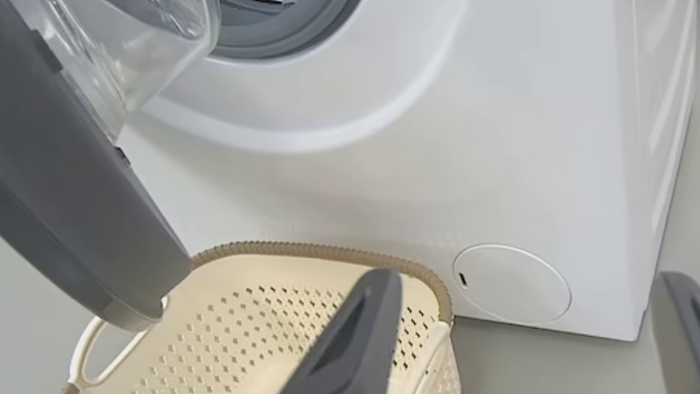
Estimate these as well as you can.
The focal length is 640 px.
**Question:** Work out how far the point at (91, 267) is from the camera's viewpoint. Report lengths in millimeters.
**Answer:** 242 millimeters.

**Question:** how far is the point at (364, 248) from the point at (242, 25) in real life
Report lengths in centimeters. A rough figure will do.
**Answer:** 21 centimeters.

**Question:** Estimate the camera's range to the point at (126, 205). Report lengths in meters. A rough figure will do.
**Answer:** 0.25 meters.

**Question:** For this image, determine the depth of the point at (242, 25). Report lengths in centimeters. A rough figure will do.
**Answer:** 49 centimeters.

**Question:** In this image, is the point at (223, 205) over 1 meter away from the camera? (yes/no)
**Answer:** No.

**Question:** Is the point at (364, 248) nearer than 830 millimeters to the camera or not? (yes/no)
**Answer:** Yes.

